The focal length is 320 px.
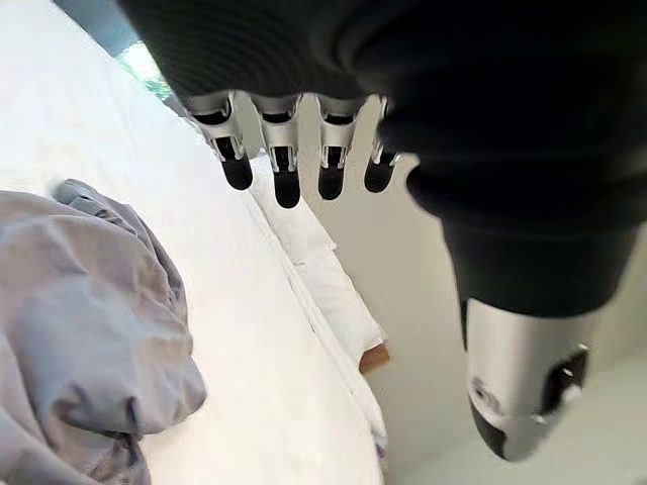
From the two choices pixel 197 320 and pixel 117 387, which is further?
pixel 197 320

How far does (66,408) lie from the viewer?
0.191 metres

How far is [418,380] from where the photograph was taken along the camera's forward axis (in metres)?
1.398

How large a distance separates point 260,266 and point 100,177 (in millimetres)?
413

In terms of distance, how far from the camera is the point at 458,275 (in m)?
0.079

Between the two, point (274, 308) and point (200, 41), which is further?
point (274, 308)

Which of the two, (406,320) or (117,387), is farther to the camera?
(406,320)

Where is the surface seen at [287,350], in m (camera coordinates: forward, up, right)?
(0.673, -0.191, -0.091)

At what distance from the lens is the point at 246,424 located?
41.7cm

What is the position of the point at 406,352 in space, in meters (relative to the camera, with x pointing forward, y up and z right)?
(1.371, -0.397, 0.331)

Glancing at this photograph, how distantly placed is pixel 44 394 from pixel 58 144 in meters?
0.337

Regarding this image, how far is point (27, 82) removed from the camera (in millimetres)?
390

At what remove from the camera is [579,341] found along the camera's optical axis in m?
0.072

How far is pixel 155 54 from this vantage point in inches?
3.00

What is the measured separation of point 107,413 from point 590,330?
256 millimetres

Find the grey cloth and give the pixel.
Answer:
[81,323]

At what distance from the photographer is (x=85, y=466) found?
0.615 ft

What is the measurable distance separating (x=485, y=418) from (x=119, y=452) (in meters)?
0.235
